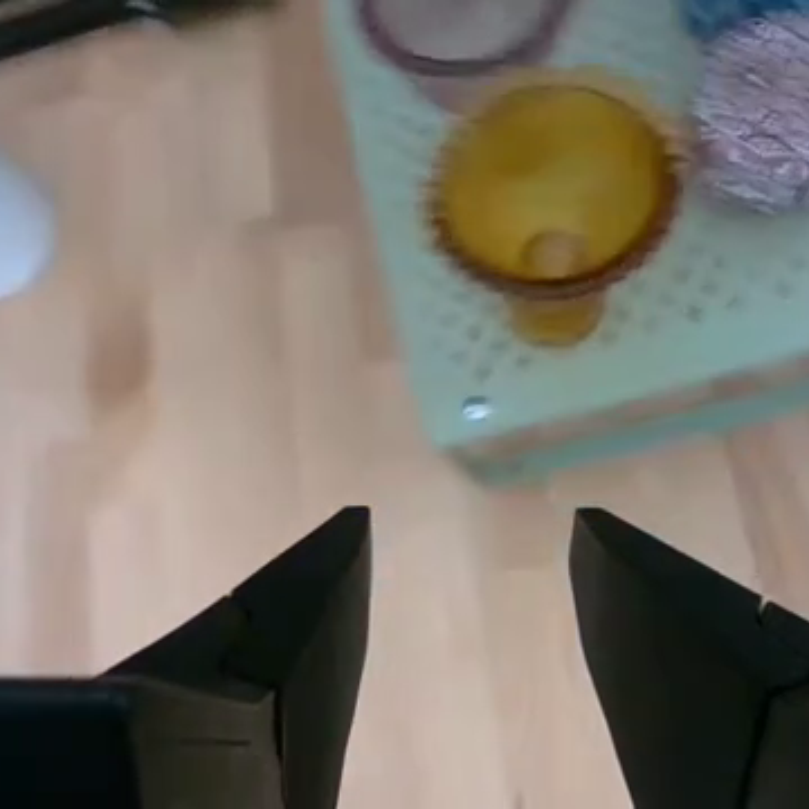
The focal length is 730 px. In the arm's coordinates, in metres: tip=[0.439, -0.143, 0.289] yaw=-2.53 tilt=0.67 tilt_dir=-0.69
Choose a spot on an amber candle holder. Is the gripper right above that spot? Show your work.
Amber candle holder: pixel (553, 192)
Where the gripper would land: (537, 606)
Gap right in the image ≈ 0.017 m
Gap up in the image ≈ 0.103 m
Image right, in the arm's axes = (cos(yaw), sin(yaw)) = (cos(-2.53), sin(-2.53)) = (-0.819, -0.574)
Image up, in the arm's axes = (-sin(yaw), cos(yaw)) = (0.574, -0.819)
Move = gap right × image right + gap up × image up = 0.017 × (-0.819, -0.574) + 0.103 × (0.574, -0.819) = (0.045, -0.094) m
Target = tip + move = (0.439, -0.143) + (0.045, -0.094) = (0.484, -0.237) m
Distance to move = √(0.045² + (-0.094)²) = 0.104 m
Lined up (within 0.02 m)? 0.104 ≥ 0.02, so no
